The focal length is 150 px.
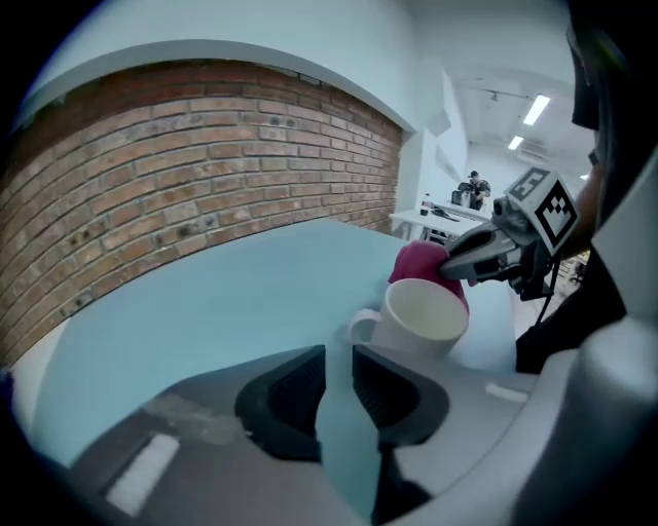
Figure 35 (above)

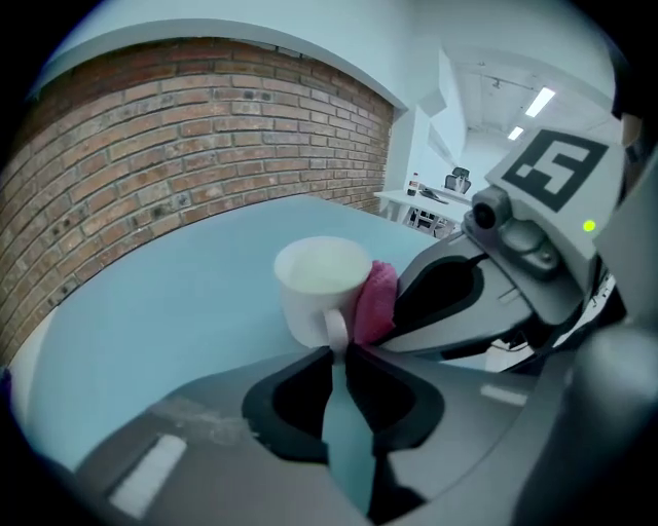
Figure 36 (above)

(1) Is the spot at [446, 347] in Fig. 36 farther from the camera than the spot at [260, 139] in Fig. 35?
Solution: no
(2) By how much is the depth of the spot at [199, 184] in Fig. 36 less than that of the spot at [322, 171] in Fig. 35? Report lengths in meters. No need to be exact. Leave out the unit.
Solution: 0.27
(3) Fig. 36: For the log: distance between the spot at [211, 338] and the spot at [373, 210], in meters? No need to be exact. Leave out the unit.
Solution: 1.38
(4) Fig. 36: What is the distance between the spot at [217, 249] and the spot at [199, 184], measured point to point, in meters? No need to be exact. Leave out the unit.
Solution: 0.33
